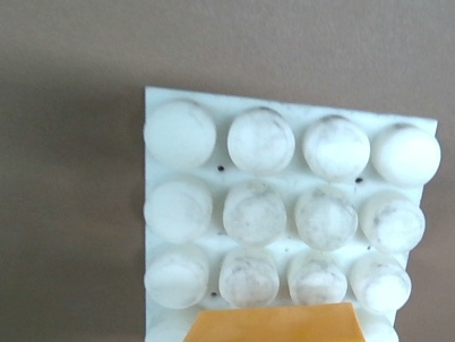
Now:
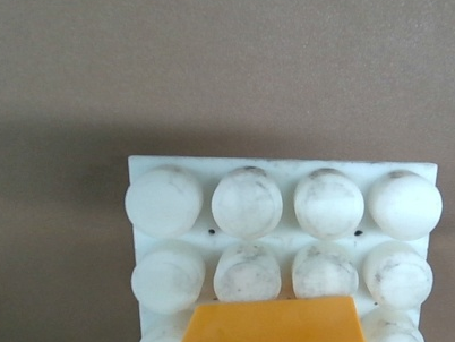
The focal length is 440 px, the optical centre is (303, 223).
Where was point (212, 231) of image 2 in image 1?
[221, 168]
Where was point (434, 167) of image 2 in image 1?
[434, 122]
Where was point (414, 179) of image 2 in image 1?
[417, 131]
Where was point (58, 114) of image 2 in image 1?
[75, 38]
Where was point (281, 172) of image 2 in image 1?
[292, 115]
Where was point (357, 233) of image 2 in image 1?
[357, 180]
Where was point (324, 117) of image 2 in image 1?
[336, 66]
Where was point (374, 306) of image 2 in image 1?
[368, 250]
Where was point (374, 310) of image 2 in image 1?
[368, 254]
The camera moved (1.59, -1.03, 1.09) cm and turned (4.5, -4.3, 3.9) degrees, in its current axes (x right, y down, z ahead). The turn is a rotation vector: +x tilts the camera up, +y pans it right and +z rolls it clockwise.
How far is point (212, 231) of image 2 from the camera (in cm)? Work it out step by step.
Same point in image 1: (221, 168)
Lens distortion: small
Without the rotation = (221, 168) rotated by (-4.5, 4.3, -3.9) degrees = (253, 208)
Shift in x = 253 - 212 = 41 px
Pixels from centre = 253 - 303 = -50 px
Depth = (focal length × move right - pixels from centre × move ahead) / shift = (440 × 1.59 - (-50) × 1.09) / 41 = (699.6 - (-54.5)) / 41 = 754.1 / 41 = 18.4 cm
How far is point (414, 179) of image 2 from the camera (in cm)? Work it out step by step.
Same point in image 1: (417, 131)
Lens distortion: small
Without the rotation = (417, 131) rotated by (-4.5, 4.3, -3.9) degrees = (446, 156)
Shift in x = 446 - 414 = 32 px
Pixels from centre = 446 - 303 = 143 px
Depth = (focal length × move right - pixels from centre × move ahead) / shift = (440 × 1.59 - 143 × 1.09) / 32 = (699.6 - 155.87) / 32 = 543.73 / 32 = 17.0 cm
